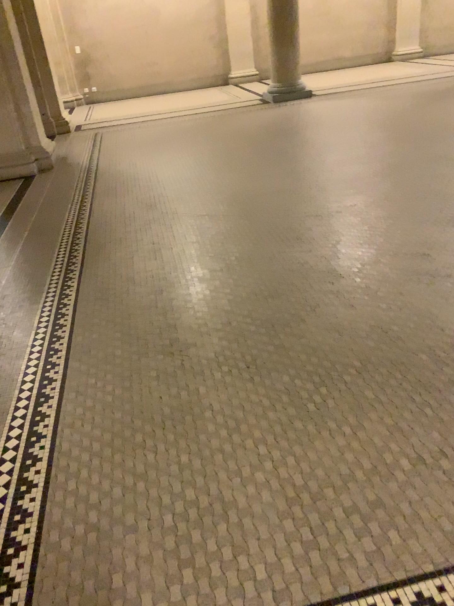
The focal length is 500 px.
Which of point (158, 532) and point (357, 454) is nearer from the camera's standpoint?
point (158, 532)

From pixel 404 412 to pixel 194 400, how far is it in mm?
814

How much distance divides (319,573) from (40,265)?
2824 millimetres

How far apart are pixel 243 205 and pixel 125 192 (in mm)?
1369

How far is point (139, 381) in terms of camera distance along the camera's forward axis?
2205 millimetres

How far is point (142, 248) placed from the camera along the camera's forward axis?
357 cm

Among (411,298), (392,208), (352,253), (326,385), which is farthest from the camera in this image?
(392,208)

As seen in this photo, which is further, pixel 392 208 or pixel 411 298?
pixel 392 208

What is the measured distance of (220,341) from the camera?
242 cm

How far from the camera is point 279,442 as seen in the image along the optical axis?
180cm

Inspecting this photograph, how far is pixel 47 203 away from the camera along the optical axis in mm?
4805

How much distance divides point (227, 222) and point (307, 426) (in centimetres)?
225

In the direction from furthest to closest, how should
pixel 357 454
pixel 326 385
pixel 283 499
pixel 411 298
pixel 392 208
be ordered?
pixel 392 208 → pixel 411 298 → pixel 326 385 → pixel 357 454 → pixel 283 499

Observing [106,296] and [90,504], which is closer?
[90,504]

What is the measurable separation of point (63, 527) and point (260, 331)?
1236 mm

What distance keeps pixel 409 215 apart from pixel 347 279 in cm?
106

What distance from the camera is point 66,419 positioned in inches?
80.6

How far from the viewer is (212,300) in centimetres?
278

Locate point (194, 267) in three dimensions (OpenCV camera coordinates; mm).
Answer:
(-204, -183, 3189)

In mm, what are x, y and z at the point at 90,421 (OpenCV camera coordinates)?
(-545, 500, 2012)

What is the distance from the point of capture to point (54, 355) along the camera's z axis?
97.4 inches

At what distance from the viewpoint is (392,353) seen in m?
2.18

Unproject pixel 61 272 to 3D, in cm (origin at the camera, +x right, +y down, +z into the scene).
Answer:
(-110, -16, 337)
